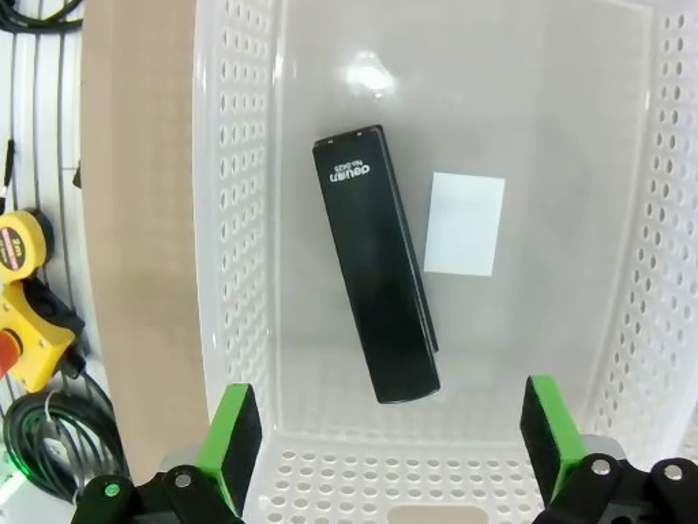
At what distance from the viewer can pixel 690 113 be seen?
7.04 inches

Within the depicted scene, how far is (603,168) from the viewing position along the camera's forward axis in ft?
0.73

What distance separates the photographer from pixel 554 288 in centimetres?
24.6

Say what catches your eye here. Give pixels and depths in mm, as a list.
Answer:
- stapler (376, 280): 199 mm
- yellow tape measure (19, 243): 366 mm
- basket (240, 187): 201 mm

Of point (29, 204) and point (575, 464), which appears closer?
point (575, 464)

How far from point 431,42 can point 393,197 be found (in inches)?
3.17

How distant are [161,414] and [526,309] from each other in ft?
0.75

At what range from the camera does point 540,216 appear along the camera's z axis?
234 mm

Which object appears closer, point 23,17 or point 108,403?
point 23,17

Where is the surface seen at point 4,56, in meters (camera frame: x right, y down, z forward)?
(-0.325, -0.187, 0.355)

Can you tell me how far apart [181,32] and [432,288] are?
18.3 cm

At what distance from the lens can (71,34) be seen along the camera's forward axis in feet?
1.14

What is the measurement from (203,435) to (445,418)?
150 millimetres

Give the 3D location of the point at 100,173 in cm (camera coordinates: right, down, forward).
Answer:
(-13.6, -4.7, 24.5)

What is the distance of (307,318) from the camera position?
261mm

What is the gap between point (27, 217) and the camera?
0.37 metres

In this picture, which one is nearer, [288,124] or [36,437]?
[288,124]

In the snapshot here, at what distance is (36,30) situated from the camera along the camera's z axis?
0.34 metres
